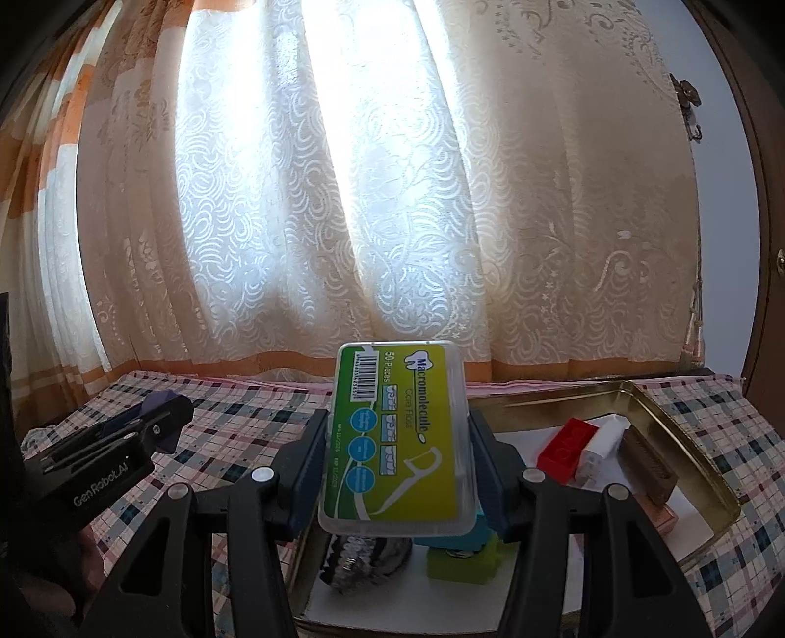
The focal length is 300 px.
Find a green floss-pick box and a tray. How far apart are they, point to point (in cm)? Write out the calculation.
Green floss-pick box: at (399, 466), depth ≈ 9.2 cm
Tray: at (530, 411), depth ≈ 26.0 cm
Offset in the image plane ≈ 12.9 cm
Depth offset = 26.0 − 9.2 = 16.8 cm
Total distance = √(offset in the image plane² + depth offset²) = √(12.9² + 16.8²) = 21.2 cm
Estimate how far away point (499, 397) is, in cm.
26.0
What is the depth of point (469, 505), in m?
0.084
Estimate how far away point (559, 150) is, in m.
0.241
